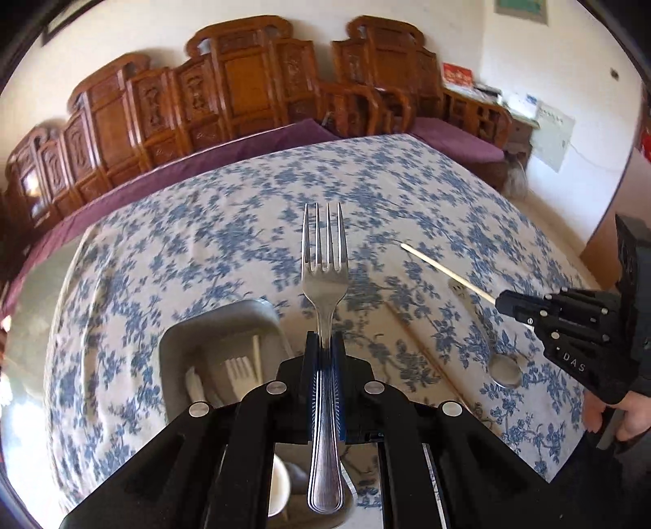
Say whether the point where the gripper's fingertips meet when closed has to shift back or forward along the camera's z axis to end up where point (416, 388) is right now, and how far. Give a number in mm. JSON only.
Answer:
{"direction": "forward", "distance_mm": 86}

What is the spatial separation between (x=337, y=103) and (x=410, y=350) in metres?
1.008

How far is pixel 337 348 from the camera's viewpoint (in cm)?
10.6

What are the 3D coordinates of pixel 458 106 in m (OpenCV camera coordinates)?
(0.783, -1.005, 1.061)

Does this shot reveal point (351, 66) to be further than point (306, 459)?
Yes

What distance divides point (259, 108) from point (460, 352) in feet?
4.041

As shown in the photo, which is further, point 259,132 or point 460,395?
point 259,132

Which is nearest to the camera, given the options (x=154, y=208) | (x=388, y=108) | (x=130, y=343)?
(x=130, y=343)

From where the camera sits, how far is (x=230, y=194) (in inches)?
17.64

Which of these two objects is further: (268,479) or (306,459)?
(306,459)

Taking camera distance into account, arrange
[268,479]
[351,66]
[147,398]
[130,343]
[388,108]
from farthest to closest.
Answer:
[351,66] → [388,108] → [130,343] → [147,398] → [268,479]

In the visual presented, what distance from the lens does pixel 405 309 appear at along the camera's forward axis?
27.6 cm

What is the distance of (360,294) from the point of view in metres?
0.291

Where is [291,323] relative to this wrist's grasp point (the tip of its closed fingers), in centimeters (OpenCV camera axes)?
(-3.7, 1.6, 13.9)

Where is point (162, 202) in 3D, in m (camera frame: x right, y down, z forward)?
(-0.370, -0.171, 0.466)

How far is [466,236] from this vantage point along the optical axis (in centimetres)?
35.3

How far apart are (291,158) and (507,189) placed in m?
1.566

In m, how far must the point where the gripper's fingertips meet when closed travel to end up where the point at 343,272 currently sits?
0.044

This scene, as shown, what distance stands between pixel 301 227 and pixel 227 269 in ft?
0.413

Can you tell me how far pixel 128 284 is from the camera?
31.3cm

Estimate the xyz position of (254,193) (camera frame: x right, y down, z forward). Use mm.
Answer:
(-135, -157, 444)

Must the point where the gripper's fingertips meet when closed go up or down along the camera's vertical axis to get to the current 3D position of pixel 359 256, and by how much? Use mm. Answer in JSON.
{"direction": "up", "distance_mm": 62}

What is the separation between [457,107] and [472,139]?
34.6 cm

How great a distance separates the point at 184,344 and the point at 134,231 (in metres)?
0.350

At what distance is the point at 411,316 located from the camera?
0.884 feet

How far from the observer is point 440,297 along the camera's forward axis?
28.2 cm

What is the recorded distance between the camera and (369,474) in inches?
6.57
